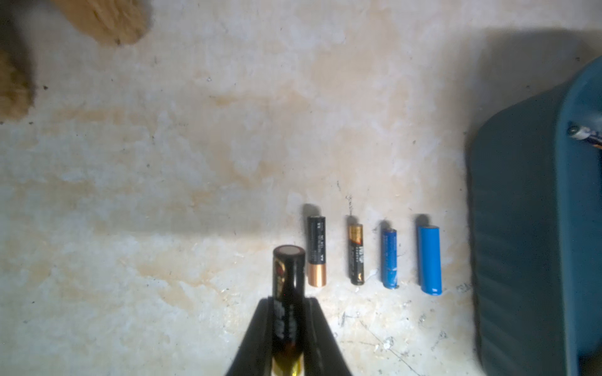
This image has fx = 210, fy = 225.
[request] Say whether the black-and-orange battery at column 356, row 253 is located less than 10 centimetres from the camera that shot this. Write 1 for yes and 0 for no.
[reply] 0
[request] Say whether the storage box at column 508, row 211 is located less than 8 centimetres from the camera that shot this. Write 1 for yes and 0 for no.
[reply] 0
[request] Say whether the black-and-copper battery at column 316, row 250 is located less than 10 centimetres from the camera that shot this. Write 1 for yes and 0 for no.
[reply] 0
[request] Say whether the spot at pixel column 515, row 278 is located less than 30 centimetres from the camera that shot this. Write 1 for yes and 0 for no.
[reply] 1
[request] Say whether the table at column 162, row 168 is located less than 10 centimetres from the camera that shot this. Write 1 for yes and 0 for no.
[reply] 0
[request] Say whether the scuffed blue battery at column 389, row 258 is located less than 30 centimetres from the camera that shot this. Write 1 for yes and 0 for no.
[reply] 1
